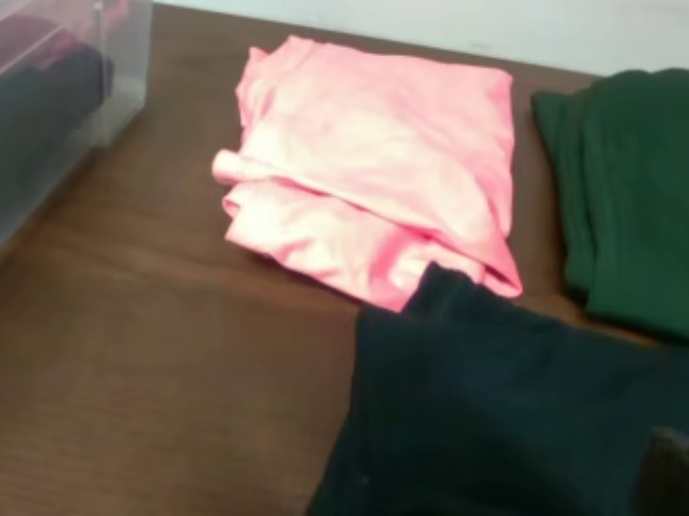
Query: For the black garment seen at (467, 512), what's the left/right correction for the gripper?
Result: right by 2.1 inches
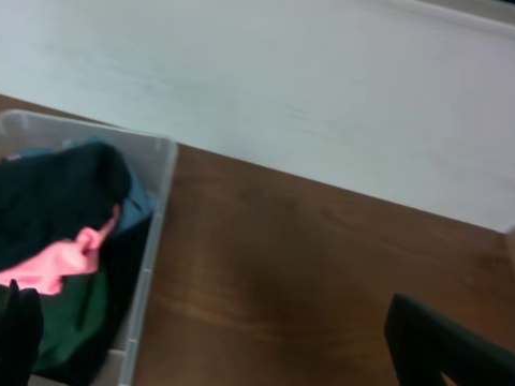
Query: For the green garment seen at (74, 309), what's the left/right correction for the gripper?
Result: left by 6.2 inches
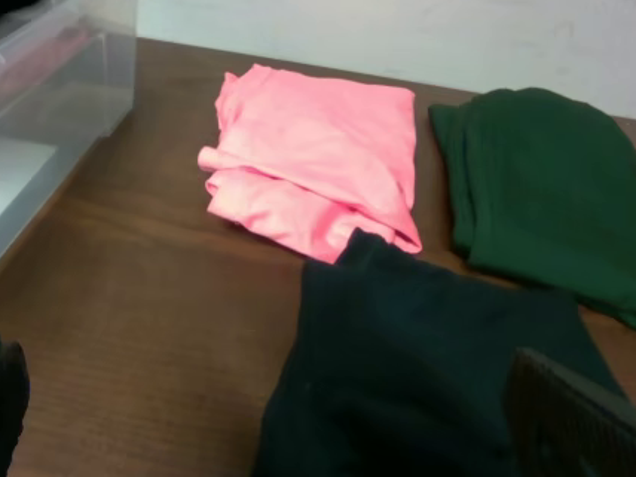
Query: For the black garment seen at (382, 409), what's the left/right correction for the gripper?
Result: right by 2.1 inches
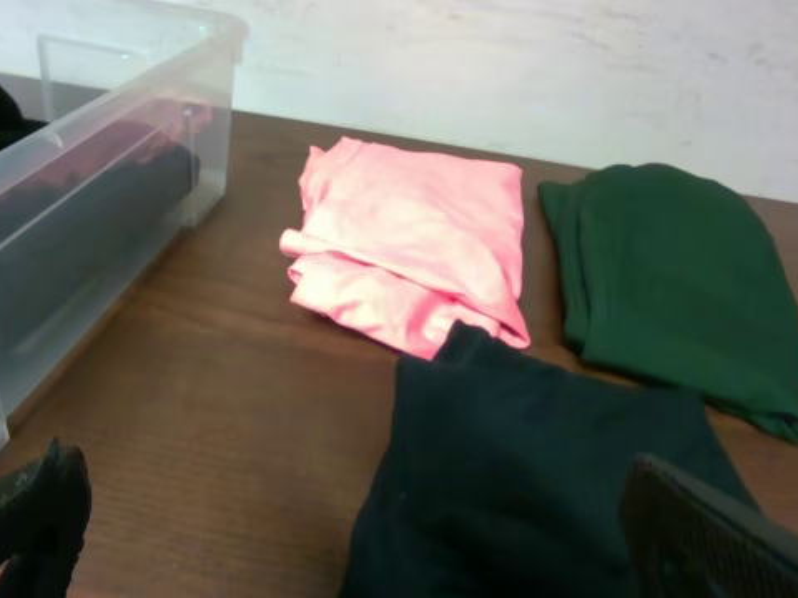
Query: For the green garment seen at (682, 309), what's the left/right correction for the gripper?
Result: right by 8.1 inches
